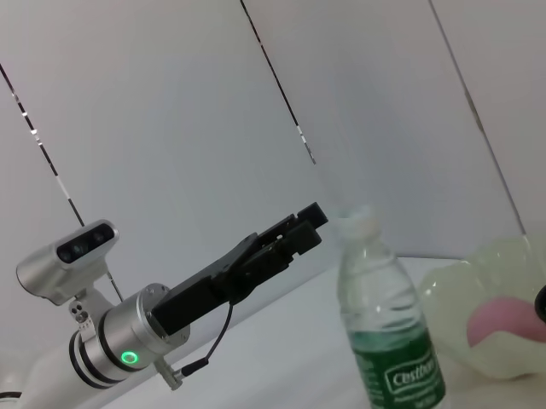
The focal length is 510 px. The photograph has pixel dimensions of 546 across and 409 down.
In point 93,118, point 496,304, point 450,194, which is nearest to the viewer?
point 496,304

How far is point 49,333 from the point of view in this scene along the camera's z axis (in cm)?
78.6

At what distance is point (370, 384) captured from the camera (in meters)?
0.38

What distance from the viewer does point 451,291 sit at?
0.53 metres

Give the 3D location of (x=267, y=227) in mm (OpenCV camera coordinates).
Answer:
(-20, 39, 915)

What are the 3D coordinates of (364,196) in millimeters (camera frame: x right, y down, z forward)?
(141, -15, 847)

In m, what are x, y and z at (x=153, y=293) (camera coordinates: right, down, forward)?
(-0.105, 0.074, 0.436)

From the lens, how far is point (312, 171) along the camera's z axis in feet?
3.10

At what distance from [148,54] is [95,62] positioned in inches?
3.25

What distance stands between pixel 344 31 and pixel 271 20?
192 mm

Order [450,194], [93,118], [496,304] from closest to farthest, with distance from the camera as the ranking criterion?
[496,304], [450,194], [93,118]

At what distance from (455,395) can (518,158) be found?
25.8 centimetres

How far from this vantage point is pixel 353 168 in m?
0.84

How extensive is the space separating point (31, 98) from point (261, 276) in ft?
1.81

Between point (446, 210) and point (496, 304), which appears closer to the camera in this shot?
point (496, 304)

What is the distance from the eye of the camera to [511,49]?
497 millimetres

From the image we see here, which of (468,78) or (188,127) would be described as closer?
(468,78)

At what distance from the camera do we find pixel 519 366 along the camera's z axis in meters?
0.38

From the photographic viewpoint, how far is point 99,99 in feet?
2.65

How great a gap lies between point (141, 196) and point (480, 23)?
0.55 m

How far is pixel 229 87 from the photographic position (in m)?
0.89

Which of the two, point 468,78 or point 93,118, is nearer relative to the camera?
point 468,78

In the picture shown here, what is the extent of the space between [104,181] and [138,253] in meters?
0.13
